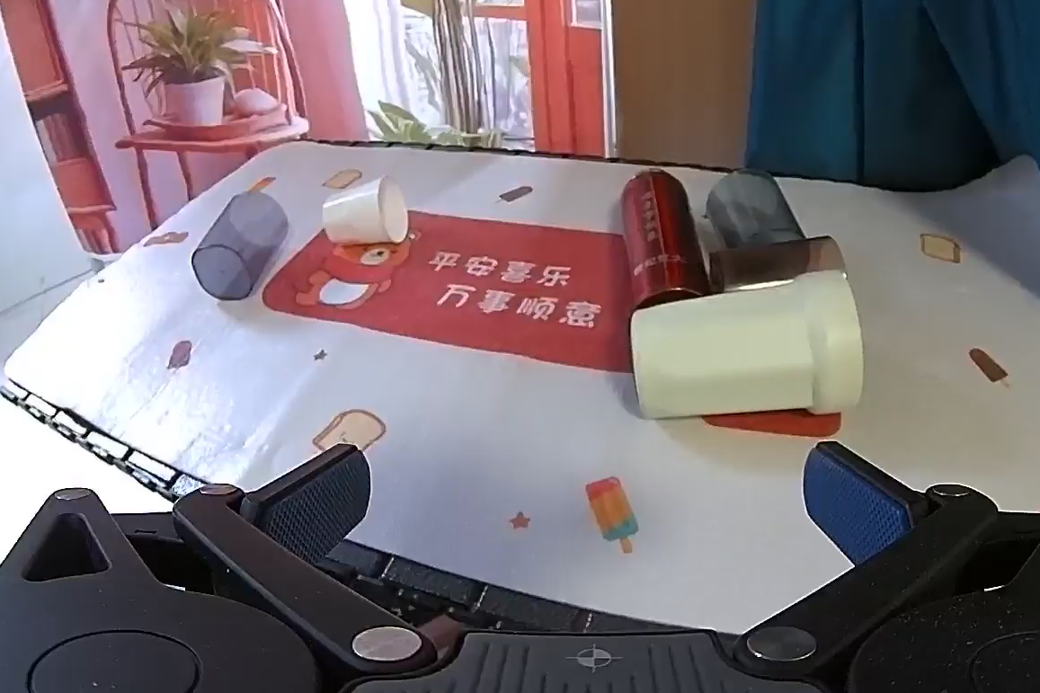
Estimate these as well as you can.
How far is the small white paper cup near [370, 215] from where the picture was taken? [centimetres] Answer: 59.3 centimetres.
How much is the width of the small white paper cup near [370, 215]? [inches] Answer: 2.1 inches.
